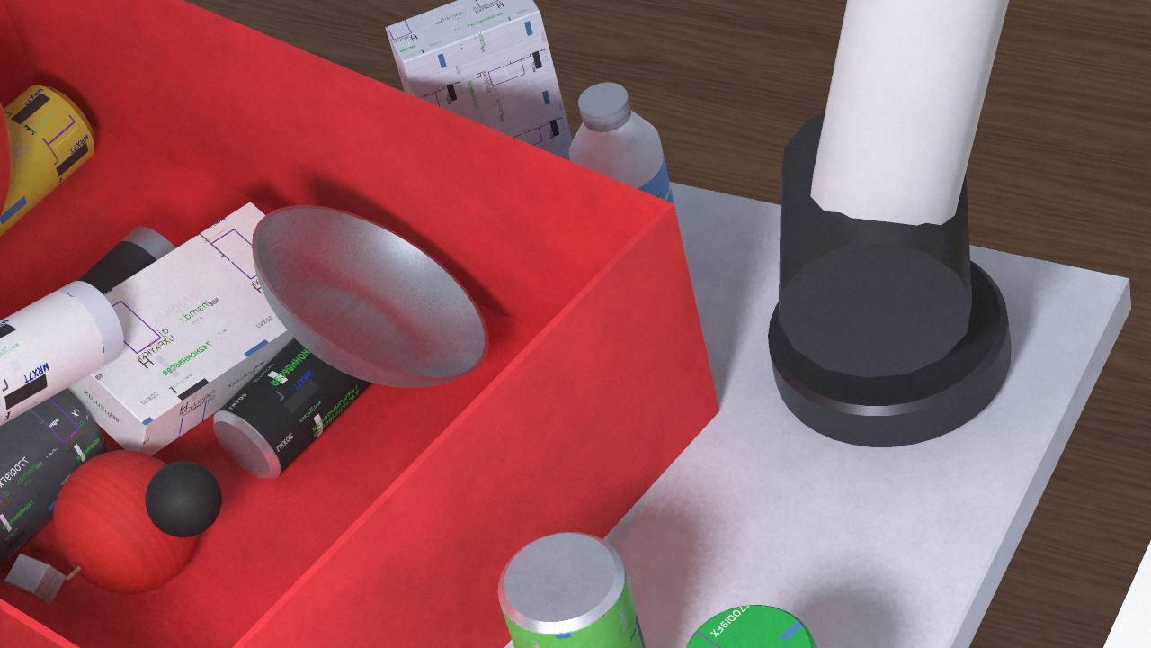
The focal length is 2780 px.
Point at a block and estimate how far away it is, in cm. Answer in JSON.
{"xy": [35, 579], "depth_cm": 156.9}
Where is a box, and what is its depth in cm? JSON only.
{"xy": [184, 337], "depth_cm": 166.5}
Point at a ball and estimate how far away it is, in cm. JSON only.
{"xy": [183, 499], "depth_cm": 153.9}
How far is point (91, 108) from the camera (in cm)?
191.7
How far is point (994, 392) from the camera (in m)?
1.601
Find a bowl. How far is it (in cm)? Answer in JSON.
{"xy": [367, 298], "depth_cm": 167.9}
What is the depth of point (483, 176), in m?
1.629
